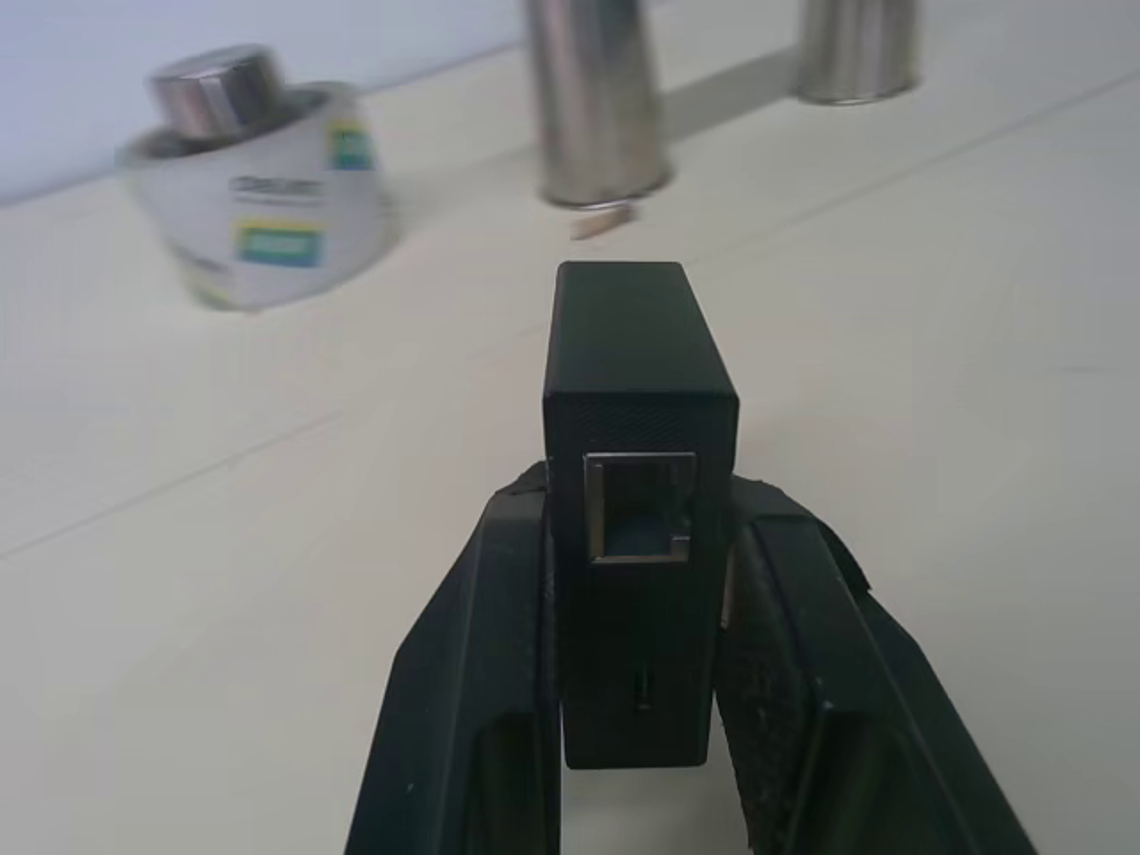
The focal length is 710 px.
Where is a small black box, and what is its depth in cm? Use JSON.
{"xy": [638, 401], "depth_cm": 7.1}
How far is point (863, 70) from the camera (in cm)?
33.1
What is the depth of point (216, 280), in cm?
27.7
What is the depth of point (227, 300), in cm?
28.1
